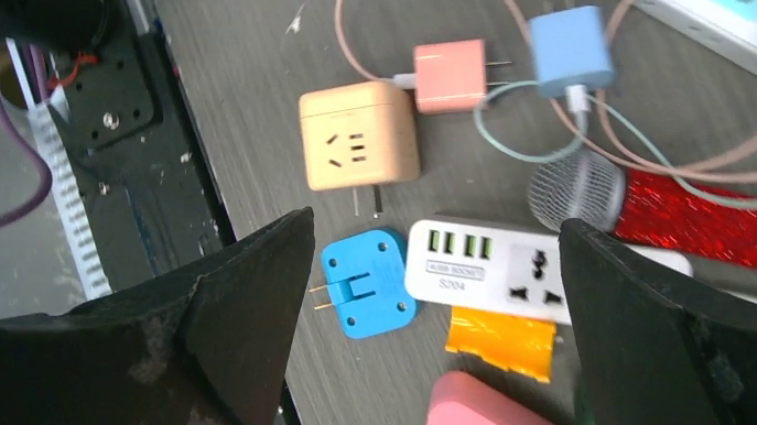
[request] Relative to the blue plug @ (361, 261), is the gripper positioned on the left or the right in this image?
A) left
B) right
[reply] B) right
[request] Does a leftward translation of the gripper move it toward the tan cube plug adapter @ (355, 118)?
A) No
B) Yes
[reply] B) Yes
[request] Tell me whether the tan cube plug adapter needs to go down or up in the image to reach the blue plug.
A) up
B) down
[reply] B) down
